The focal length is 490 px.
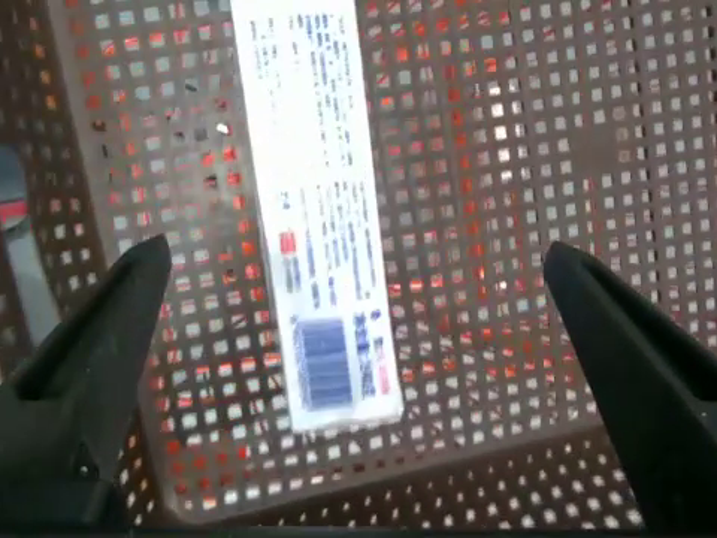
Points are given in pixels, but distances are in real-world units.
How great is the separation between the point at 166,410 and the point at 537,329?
200mm

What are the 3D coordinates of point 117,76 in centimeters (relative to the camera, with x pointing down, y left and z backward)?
(-8.7, 10.9, -21.5)

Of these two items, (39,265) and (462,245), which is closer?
(39,265)

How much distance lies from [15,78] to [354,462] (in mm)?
239

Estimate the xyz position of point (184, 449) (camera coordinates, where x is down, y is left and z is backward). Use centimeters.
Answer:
(9.3, 9.0, -24.7)

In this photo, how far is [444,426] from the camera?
0.900ft

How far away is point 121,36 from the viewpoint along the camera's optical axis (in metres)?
0.214

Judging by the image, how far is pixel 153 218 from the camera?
0.228m

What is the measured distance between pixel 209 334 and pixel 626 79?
25.3 centimetres

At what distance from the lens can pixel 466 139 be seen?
0.254 metres

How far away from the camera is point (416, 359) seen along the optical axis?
264 mm

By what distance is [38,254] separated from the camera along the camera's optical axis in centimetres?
18.3

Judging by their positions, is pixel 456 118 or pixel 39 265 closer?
pixel 39 265

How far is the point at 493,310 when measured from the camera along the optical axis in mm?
269

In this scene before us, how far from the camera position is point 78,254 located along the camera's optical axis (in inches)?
8.17

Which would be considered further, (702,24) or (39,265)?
(702,24)

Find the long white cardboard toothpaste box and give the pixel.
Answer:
(315, 224)

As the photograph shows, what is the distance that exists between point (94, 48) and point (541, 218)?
23.3cm
